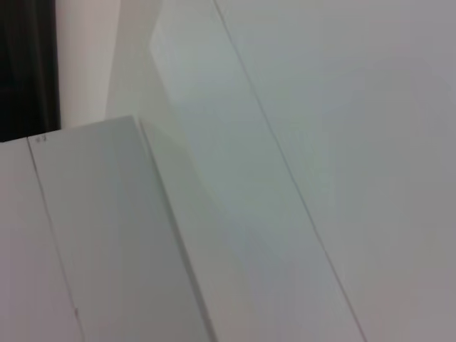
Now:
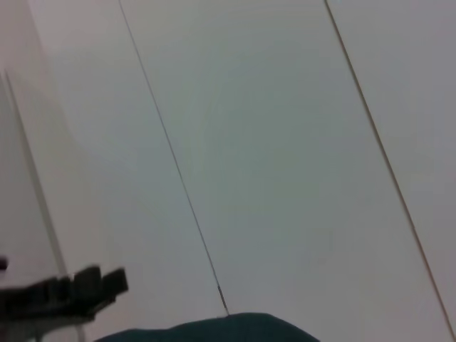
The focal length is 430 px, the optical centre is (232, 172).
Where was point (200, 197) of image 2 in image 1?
[342, 252]
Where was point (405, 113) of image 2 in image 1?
out of view
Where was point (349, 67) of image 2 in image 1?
out of view
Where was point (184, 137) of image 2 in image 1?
[318, 186]
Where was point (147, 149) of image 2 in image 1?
[279, 197]
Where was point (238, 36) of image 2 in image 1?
[375, 75]
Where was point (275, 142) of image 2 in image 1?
[434, 194]
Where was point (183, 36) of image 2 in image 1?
[310, 80]
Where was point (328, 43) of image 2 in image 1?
out of view
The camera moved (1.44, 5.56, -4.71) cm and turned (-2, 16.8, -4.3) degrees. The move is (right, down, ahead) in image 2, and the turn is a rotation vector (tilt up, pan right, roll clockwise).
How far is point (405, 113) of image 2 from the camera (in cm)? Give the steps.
Same point in image 1: out of view, so can't triangulate
Estimated depth: about 42.1 cm
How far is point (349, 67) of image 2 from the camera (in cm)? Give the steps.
Same point in image 1: out of view, so can't triangulate
Estimated depth: about 45.3 cm
